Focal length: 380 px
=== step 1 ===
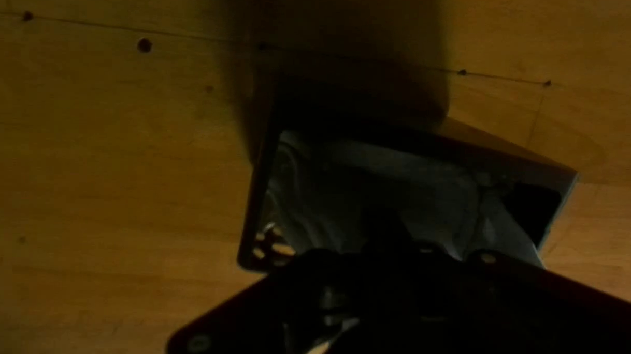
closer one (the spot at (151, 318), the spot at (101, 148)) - the spot at (101, 148)
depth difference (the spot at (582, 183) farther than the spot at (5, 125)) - 5.9 cm
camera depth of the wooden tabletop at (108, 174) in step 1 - 27.6 cm
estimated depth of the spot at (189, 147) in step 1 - 27.5 cm
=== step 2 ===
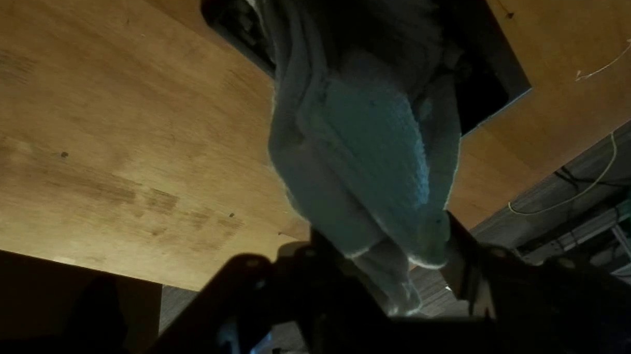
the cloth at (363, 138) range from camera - 14.7 cm
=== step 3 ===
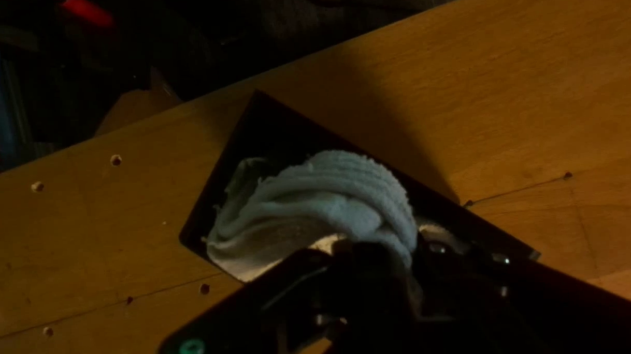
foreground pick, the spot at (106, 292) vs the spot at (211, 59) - the spot at (106, 292)
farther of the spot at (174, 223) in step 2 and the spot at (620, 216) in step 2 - the spot at (620, 216) in step 2
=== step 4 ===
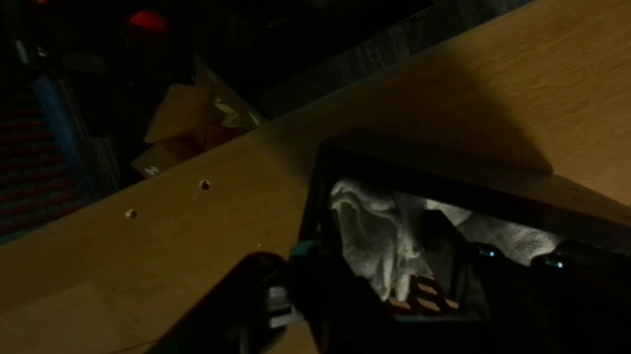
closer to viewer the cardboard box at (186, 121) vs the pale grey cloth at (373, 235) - the pale grey cloth
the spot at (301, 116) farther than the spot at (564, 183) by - 6.4 cm
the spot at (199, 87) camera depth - 110.1 cm
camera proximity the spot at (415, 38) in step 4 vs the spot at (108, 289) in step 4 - the spot at (108, 289) in step 4
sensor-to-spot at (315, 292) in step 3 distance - 11.5 cm
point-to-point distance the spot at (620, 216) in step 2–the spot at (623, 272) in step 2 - 44.9 cm
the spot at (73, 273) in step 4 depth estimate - 37.2 cm
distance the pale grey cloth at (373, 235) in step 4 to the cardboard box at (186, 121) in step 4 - 111.3 cm
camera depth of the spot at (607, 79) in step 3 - 25.6 cm
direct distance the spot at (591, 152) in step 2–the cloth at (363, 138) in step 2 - 225.3 cm
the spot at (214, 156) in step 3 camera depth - 30.8 cm
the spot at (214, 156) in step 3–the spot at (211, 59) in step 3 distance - 97.9 cm
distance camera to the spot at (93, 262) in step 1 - 29.9 cm
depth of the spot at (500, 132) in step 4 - 25.5 cm
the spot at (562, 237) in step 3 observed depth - 26.8 cm
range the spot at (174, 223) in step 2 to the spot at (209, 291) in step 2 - 31.7 cm
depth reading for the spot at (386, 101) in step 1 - 27.5 cm
